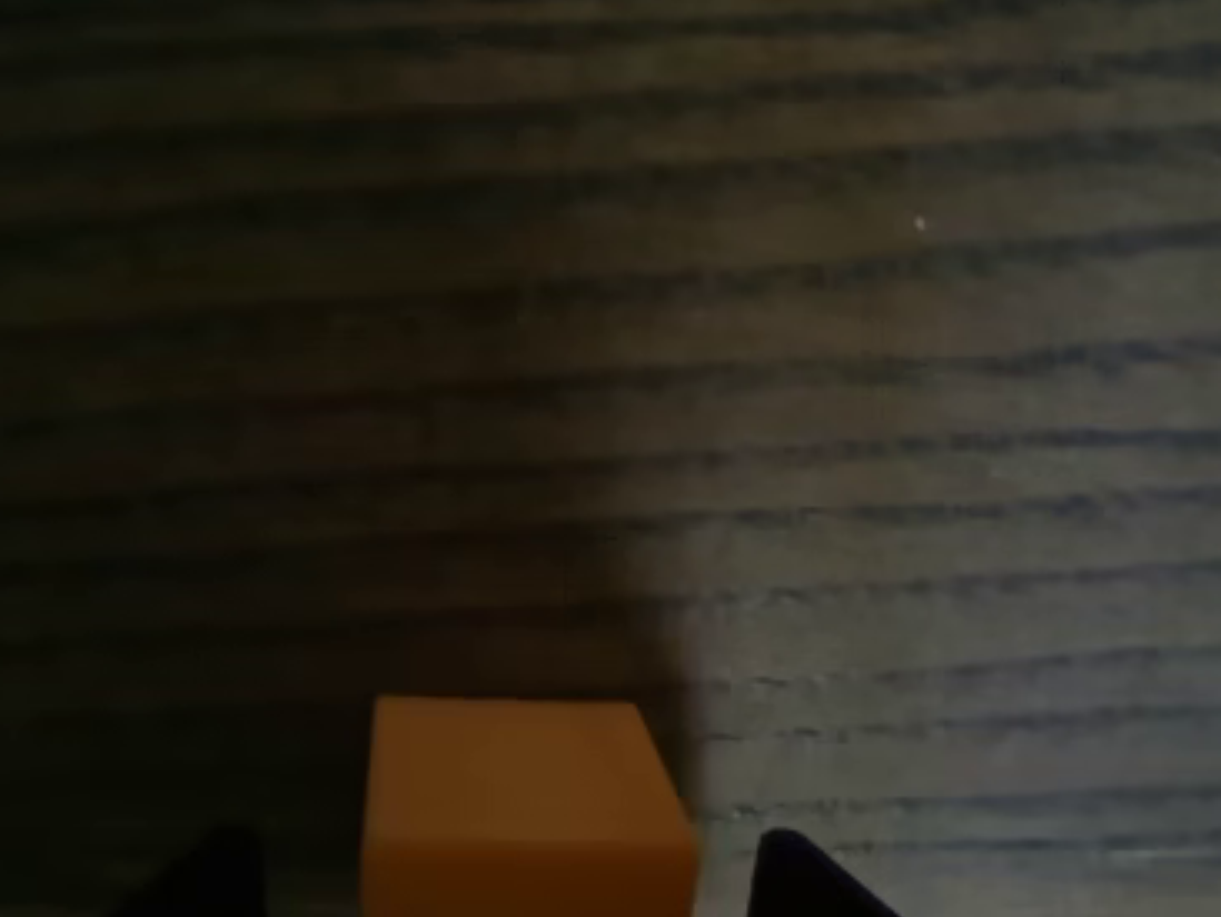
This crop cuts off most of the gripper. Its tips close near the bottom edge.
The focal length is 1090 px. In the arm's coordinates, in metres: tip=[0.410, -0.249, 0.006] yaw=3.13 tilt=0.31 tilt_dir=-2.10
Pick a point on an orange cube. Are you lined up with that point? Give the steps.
Orange cube: pixel (525, 841)
Spot straight below the gripper: (496, 893)
Offset right in the picture ~ 0.001 m
Offset up in the picture ~ 0.014 m
Picture right, in the arm's axes = (cos(yaw), sin(yaw)) = (cos(3.13), sin(3.13)) = (-1.000, 0.012)
Picture up, in the arm's axes = (-sin(yaw), cos(yaw)) = (-0.012, -1.000)
Move = offset right * picture right + offset up * picture up = 0.001 * (-1.000, 0.012) + 0.014 * (-0.012, -1.000) = (-0.001, -0.014) m
Goal = tip + move = (0.410, -0.249) + (-0.001, -0.014) = (0.409, -0.263) m
Length of the move = sqrt((-0.001)**2 + (-0.014)**2) = 0.014 m
Lined up (within 0.02 m)? 0.014 < 0.02, so yes
